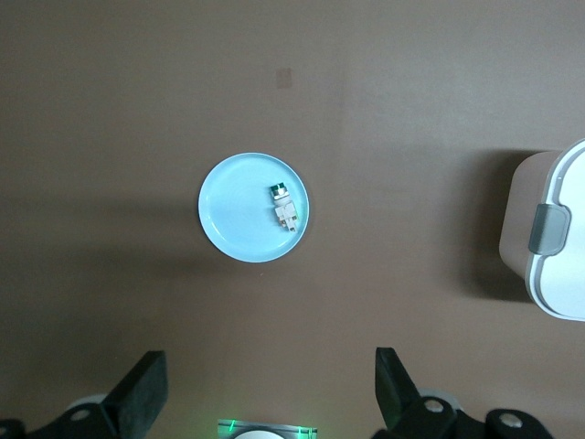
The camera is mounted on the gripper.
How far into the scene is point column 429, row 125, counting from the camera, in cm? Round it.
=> 56 centimetres
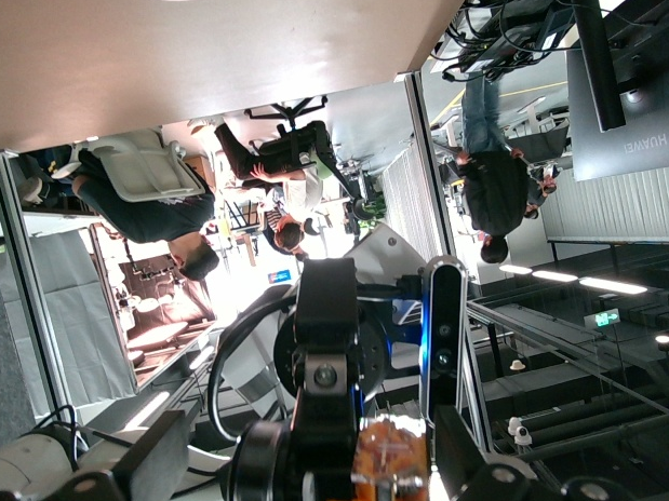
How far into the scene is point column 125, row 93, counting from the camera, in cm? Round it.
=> 94 centimetres
